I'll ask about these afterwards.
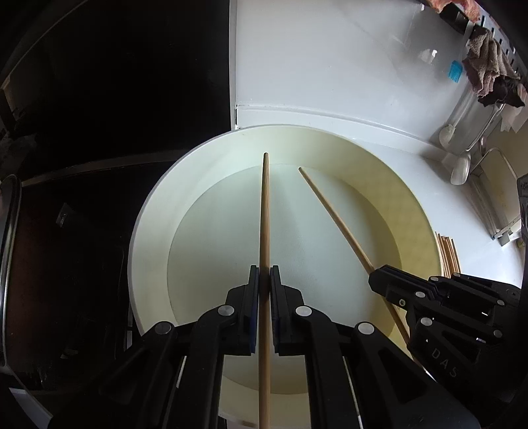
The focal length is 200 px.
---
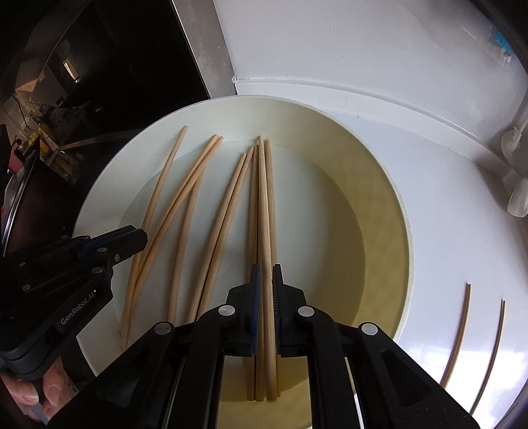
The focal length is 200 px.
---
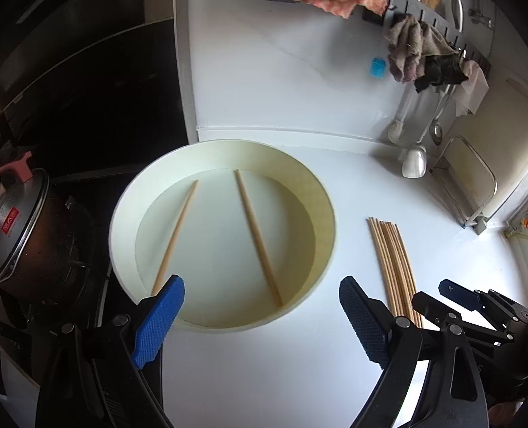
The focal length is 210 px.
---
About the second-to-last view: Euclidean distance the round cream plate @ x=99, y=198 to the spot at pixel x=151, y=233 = 7.7 centimeters
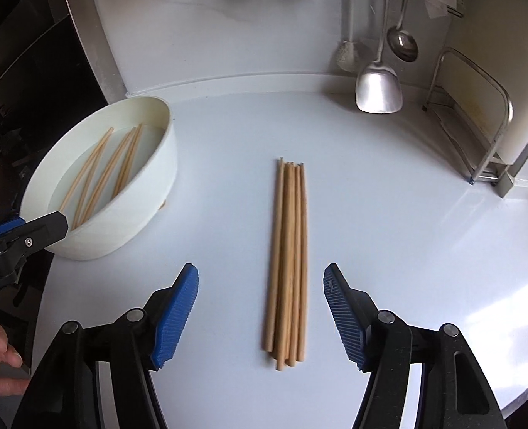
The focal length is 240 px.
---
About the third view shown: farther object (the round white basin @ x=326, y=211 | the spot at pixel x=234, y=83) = the spot at pixel x=234, y=83
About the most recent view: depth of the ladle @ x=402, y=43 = 27.1 centimeters
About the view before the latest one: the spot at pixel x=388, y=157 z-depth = 49.8 centimeters
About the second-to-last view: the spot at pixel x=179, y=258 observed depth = 25.9 centimeters
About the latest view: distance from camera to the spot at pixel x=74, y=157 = 34.2 centimeters
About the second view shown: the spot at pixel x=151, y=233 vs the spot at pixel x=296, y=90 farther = the spot at pixel x=296, y=90
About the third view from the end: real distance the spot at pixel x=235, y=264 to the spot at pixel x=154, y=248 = 8.3 centimeters
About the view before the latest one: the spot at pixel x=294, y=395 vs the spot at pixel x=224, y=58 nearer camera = the spot at pixel x=294, y=395
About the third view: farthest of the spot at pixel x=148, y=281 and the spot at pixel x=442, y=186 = the spot at pixel x=442, y=186
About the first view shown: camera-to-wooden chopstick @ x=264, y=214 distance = 15.6 centimeters
